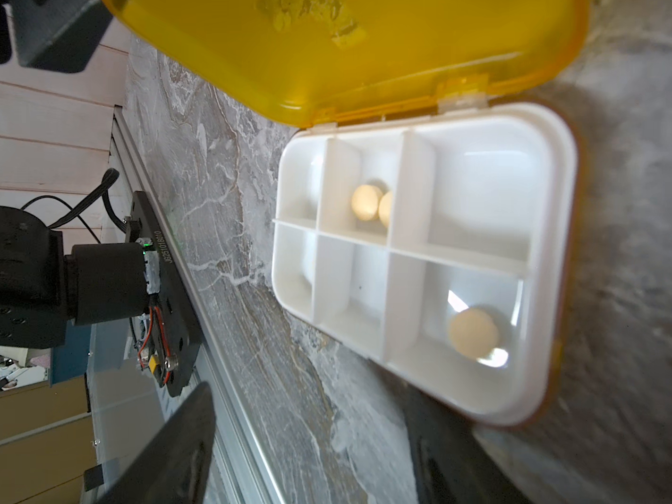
What's the left/right, up/down, in/out move that gets the jaws onto the white tray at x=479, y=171 (m)? Round it. right 0.04 m / up 0.06 m / forward 0.01 m
